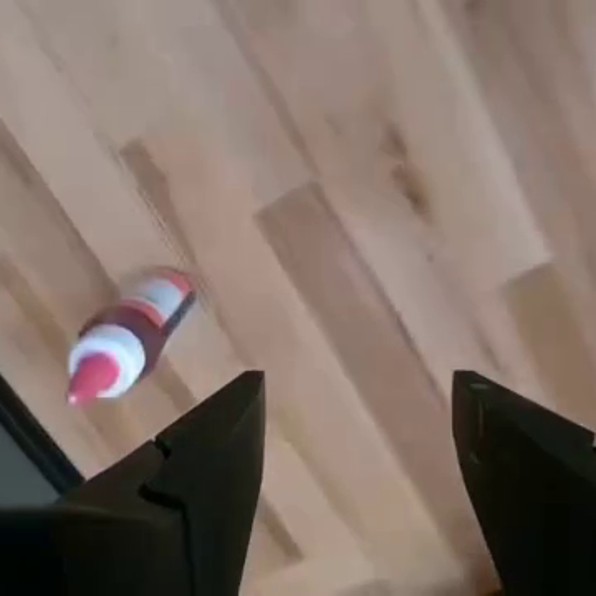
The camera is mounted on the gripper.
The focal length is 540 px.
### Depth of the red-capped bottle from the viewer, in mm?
223 mm

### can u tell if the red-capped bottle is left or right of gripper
left

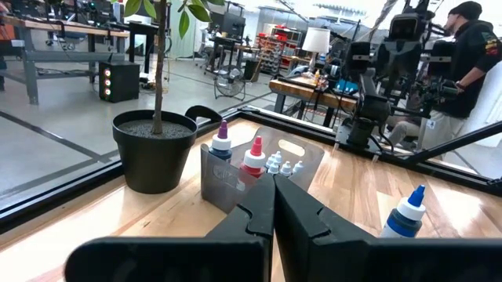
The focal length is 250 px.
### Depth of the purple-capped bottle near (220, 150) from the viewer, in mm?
356 mm

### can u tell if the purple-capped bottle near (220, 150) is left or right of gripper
left

